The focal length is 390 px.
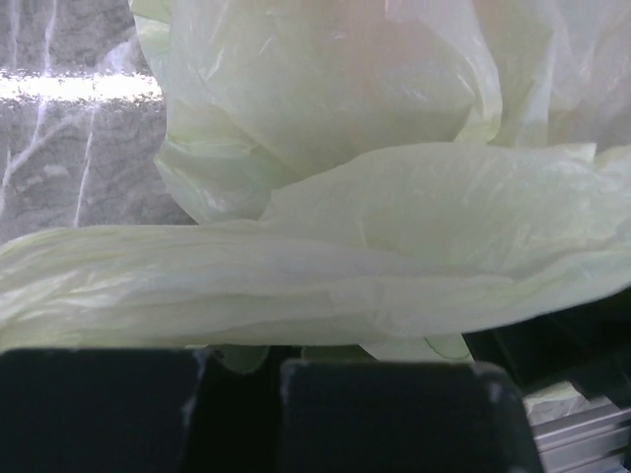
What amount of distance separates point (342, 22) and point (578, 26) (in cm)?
14.5

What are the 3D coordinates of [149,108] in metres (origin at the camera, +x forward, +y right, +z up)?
(0.176, -0.076, 0.060)

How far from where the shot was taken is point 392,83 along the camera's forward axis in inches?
7.82

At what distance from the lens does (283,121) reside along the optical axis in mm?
194

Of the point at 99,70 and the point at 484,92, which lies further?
the point at 484,92

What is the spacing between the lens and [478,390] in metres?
0.03

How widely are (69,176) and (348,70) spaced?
0.466 ft

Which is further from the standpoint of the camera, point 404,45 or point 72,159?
point 404,45

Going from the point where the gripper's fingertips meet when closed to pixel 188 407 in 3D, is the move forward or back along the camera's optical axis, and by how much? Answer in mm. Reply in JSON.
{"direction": "back", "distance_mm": 115}

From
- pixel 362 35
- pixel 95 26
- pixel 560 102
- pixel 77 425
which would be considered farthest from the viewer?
pixel 560 102

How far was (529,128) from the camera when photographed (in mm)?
219

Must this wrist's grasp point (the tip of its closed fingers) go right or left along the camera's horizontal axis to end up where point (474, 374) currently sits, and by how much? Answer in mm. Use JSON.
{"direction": "right", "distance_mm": 20}

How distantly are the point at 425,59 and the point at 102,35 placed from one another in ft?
0.50

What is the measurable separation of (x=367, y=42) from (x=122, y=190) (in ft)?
0.46

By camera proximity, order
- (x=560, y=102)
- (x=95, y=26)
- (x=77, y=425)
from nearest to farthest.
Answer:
(x=77, y=425)
(x=95, y=26)
(x=560, y=102)

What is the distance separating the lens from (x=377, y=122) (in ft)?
0.67

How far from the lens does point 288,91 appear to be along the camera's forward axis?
7.49 inches

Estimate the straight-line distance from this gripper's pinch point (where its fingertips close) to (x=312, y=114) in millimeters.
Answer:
94

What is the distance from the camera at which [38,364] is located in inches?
1.31

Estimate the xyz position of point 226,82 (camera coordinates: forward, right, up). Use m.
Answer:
(0.181, -0.041, 0.074)

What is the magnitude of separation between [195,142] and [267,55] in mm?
54

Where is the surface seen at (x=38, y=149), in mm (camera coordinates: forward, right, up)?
(167, -120, 39)

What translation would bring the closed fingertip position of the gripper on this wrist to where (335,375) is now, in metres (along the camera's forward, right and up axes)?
(-0.117, 0.008, 0.006)

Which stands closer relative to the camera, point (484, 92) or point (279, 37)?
point (279, 37)

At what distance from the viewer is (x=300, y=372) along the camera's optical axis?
33 millimetres

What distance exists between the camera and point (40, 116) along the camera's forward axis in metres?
0.16

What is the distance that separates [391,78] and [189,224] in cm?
12.7
